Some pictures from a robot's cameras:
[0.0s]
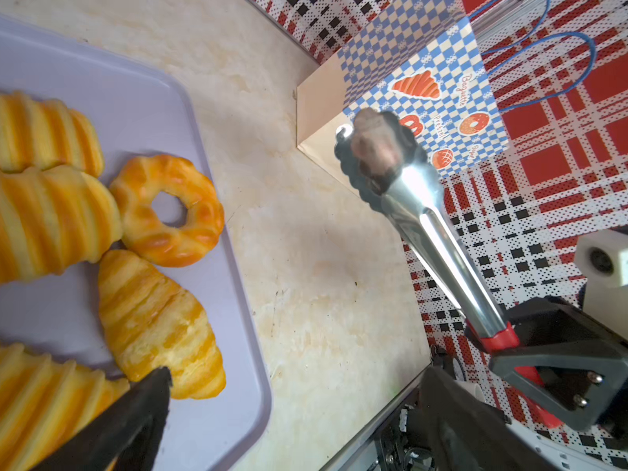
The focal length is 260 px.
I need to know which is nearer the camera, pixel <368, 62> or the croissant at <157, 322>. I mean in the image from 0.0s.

The croissant at <157, 322>.

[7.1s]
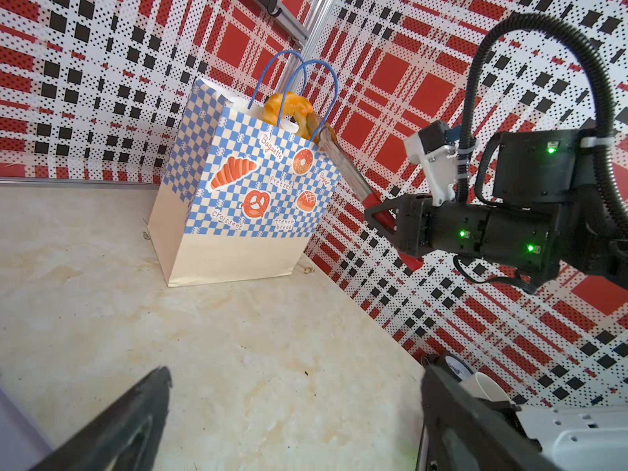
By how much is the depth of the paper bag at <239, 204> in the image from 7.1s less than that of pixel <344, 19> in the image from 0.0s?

22.4 cm.

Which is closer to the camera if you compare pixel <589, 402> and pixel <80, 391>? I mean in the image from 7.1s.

Pixel <80, 391>.

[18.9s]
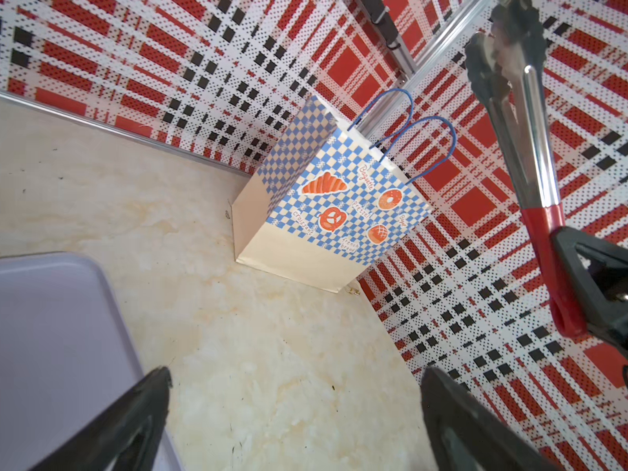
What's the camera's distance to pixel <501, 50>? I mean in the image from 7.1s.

Roughly 56.3 cm.

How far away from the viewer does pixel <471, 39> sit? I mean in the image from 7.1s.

Roughly 58.2 cm.

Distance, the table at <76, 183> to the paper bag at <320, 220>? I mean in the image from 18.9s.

Roughly 36.6 cm.

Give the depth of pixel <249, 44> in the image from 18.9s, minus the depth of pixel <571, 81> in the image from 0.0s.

-9.7 cm.

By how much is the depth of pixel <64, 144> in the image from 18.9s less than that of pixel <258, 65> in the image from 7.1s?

30.5 cm.

